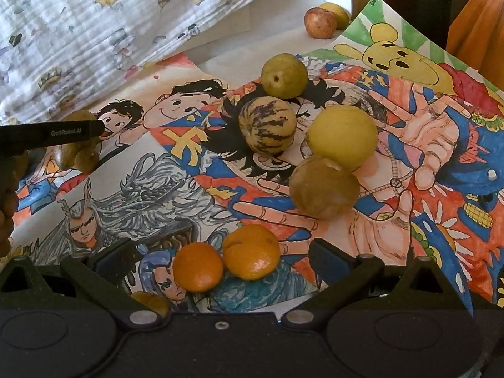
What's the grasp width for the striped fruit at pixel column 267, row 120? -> 5.0 cm
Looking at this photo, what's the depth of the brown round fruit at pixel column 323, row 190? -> 16.7 cm
